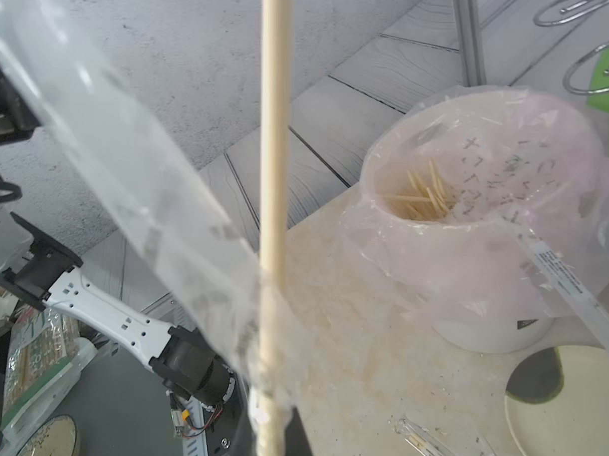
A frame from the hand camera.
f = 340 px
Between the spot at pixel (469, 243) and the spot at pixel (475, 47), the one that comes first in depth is the spot at pixel (469, 243).
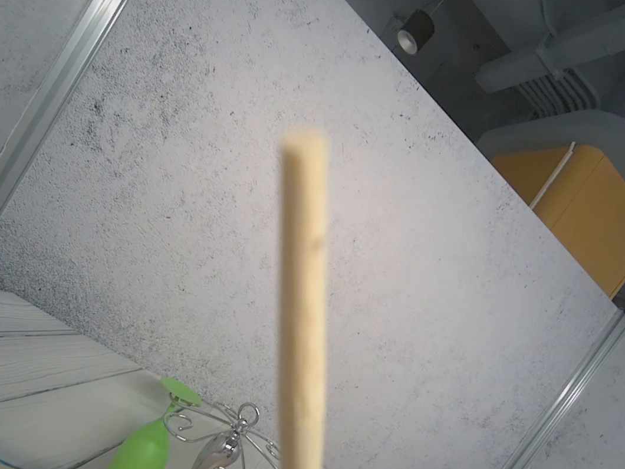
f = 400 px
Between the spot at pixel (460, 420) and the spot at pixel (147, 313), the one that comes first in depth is the spot at pixel (147, 313).
